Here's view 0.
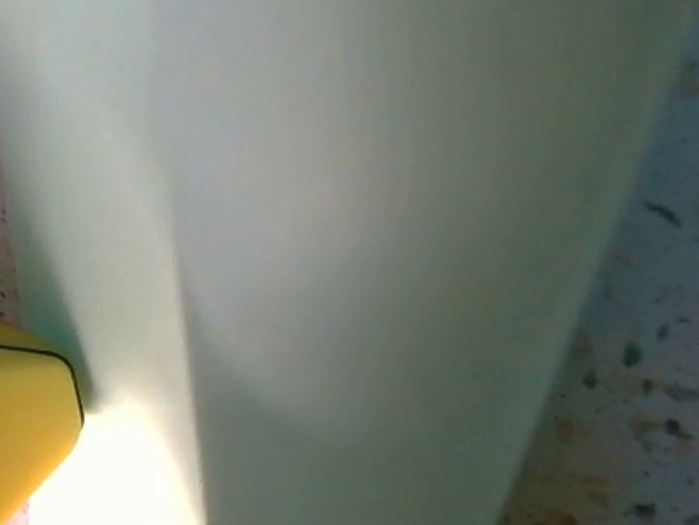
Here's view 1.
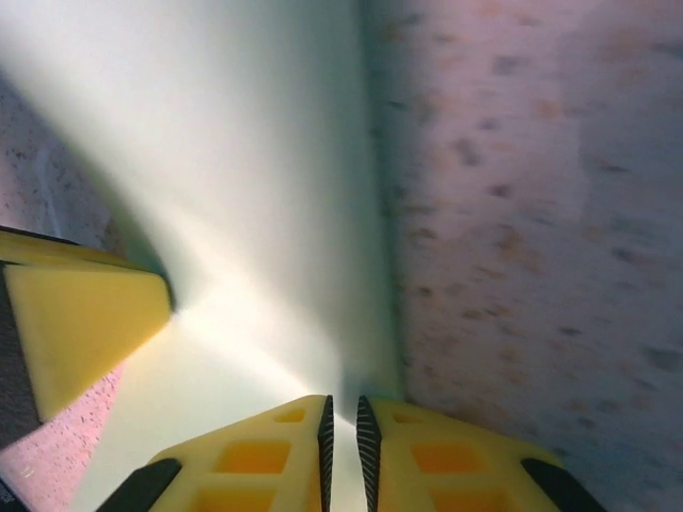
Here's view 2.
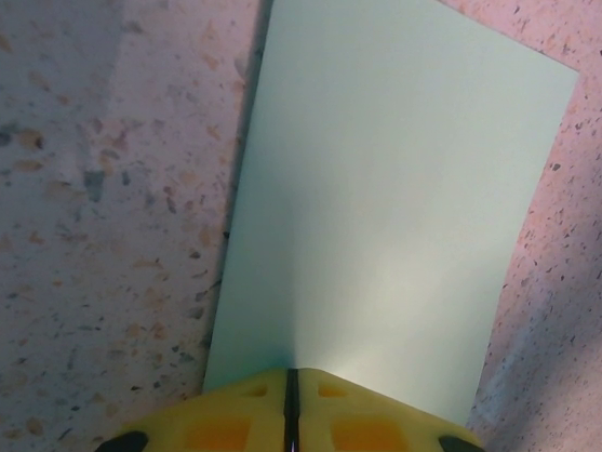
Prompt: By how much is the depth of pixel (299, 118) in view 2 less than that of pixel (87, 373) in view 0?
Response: 1.3 inches

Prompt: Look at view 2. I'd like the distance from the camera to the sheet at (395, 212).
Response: 3.7 inches

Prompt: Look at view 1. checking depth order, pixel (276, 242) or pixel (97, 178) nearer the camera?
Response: pixel (276, 242)

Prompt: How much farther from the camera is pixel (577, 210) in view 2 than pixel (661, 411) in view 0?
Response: 3.1 inches

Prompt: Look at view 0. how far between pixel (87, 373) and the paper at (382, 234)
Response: 2.4 inches

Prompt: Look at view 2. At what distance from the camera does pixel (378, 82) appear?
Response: 3.1 inches

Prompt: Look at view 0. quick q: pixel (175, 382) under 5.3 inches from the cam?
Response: yes

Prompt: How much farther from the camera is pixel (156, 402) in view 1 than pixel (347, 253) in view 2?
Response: 2.3 inches

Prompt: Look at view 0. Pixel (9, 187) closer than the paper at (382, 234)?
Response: no

